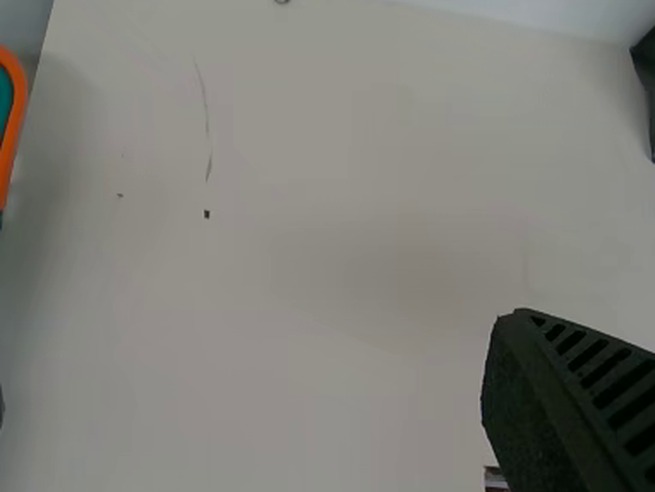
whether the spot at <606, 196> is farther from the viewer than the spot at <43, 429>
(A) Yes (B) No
A
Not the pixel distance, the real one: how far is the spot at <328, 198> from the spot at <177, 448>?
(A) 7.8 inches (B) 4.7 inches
A
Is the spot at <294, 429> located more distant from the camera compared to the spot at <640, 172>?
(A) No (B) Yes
A
